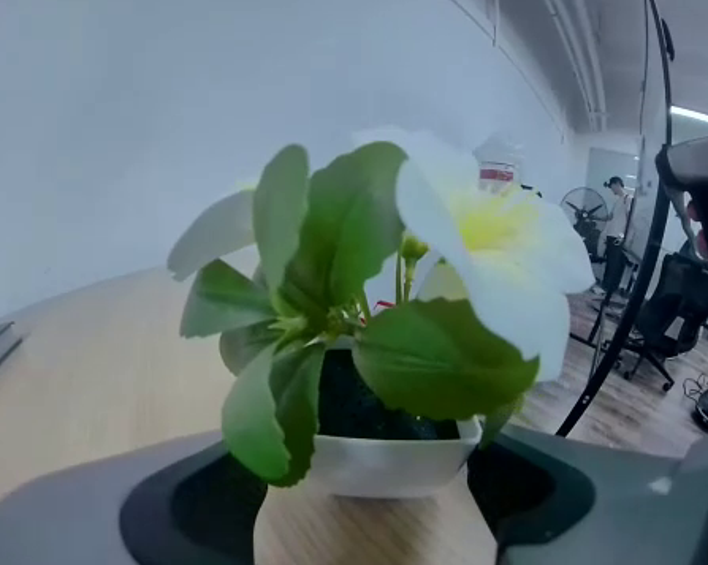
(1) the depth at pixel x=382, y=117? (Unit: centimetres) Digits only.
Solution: 86
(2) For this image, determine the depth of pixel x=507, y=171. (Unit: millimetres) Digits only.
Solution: 1157
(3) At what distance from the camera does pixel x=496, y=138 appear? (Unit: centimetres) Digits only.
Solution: 117
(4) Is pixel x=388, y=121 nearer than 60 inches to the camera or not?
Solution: Yep
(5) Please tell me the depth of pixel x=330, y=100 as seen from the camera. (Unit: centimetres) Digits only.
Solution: 72
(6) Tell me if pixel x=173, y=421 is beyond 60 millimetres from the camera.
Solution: Yep
